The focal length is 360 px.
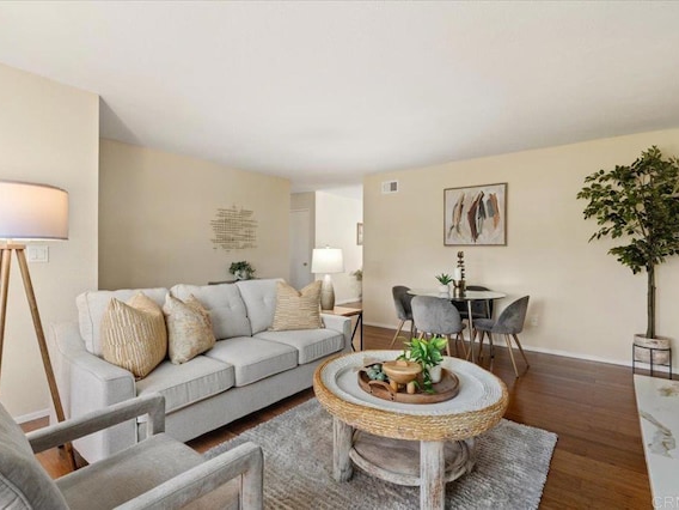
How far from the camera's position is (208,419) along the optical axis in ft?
6.98

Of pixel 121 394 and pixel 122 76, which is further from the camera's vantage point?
pixel 122 76

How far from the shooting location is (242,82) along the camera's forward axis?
2546 millimetres

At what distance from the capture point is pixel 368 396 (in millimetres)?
1712

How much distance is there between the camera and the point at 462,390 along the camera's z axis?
1.82 meters

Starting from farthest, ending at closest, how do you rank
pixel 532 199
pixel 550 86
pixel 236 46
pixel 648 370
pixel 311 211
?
pixel 311 211 → pixel 532 199 → pixel 648 370 → pixel 550 86 → pixel 236 46

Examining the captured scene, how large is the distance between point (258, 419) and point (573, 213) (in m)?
3.85

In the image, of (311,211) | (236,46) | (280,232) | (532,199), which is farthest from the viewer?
(311,211)

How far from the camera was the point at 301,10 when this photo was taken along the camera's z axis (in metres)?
1.80

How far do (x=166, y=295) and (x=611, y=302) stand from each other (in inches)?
169

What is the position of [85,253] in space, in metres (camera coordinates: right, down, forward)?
(-1.93, -0.01, 2.67)

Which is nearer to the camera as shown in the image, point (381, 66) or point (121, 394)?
point (121, 394)

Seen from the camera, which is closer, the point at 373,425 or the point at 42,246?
the point at 373,425

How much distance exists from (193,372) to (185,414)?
0.23 meters

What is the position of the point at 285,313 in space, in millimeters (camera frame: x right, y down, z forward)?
(-473, 500, 3097)

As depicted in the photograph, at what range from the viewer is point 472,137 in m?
3.77

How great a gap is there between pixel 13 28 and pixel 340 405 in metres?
2.64

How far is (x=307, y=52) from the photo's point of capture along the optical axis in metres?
2.17

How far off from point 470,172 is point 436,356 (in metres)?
3.52

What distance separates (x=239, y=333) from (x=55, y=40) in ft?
7.29

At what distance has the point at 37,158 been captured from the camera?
96.3 inches

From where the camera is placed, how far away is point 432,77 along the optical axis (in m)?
2.50

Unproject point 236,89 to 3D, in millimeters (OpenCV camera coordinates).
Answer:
(-772, -1230, 2657)
